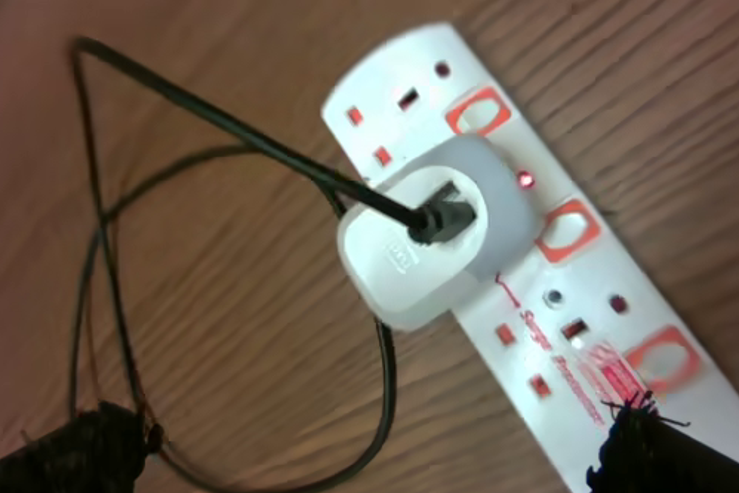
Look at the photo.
1. How far would the fingers have to move in a straight line to touch the socket @ (560,310) (inches)? Format: JSON
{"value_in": 4.1}
